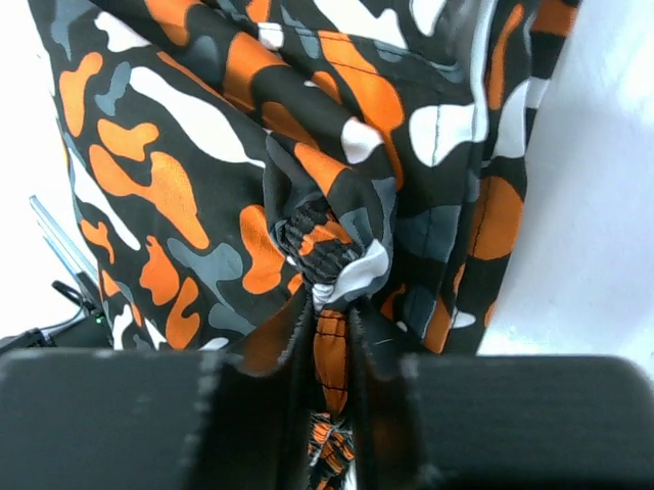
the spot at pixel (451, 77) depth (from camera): 121mm
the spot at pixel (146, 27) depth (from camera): 190mm
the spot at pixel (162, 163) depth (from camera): 188mm
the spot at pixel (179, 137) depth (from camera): 178mm
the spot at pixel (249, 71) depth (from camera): 162mm
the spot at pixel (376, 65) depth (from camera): 136mm
